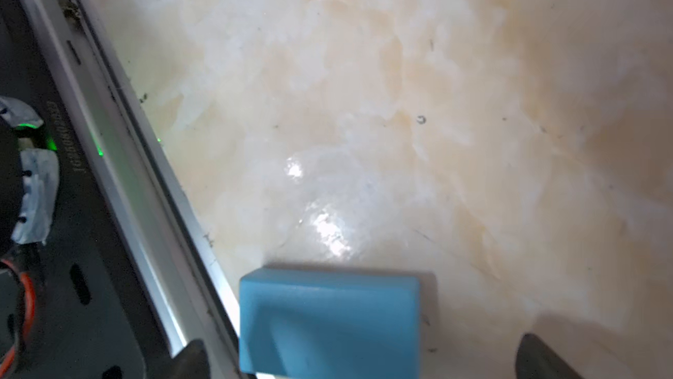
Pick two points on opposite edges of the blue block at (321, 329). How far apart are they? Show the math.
Real size ≈ 5.7 cm
Endpoints: (240, 325), (419, 335)
Apparent size = √((419 − 240)² + (335 − 325)²) = 179 px
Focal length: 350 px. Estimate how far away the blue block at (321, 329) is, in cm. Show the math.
Distance = focal length × real size ÷ apparent size = 350 × 5.7 ÷ 179 = 11.1 cm
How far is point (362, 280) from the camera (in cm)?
11.1
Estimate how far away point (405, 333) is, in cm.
10.0
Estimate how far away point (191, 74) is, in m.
0.139
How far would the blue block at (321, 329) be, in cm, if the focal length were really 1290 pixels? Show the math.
Distance = focal length × real size ÷ apparent size = 1290 × 5.7 ÷ 179 = 41.1 cm
